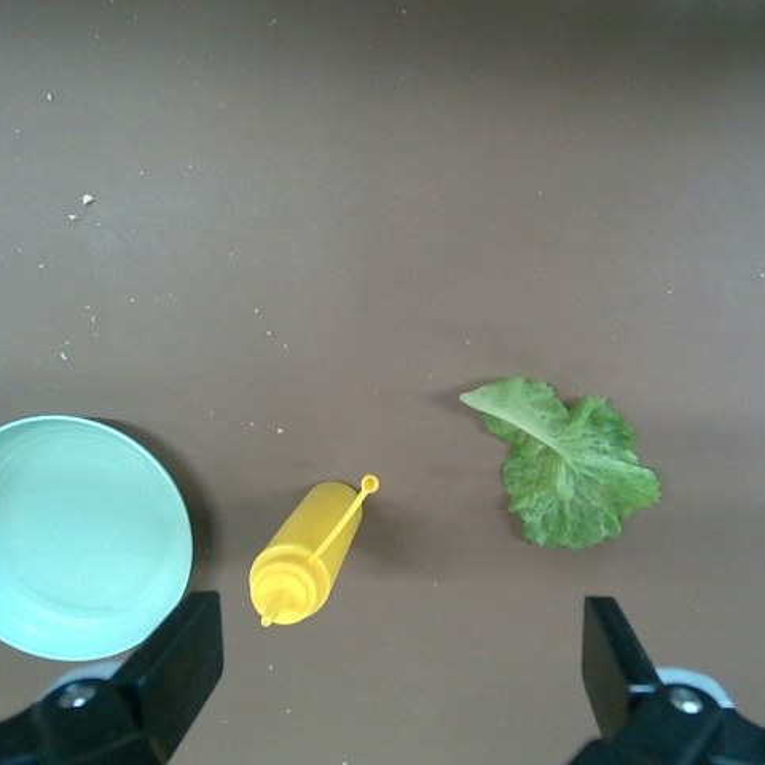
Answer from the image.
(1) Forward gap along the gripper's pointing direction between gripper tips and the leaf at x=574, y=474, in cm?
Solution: 30.5
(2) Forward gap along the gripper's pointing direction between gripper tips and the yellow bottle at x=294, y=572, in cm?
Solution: 17.7
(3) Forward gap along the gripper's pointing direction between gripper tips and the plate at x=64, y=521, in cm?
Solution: 32.4
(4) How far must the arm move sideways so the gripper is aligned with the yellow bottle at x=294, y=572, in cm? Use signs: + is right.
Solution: -7.5
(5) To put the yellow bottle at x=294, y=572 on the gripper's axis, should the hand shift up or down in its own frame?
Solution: down
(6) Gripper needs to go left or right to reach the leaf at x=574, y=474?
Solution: right
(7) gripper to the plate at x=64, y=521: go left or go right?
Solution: left
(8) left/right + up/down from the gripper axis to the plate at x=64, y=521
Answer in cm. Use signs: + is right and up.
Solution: [-29.6, -8.8]
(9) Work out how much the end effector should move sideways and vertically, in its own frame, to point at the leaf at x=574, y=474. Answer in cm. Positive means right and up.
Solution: [11.0, -4.4]
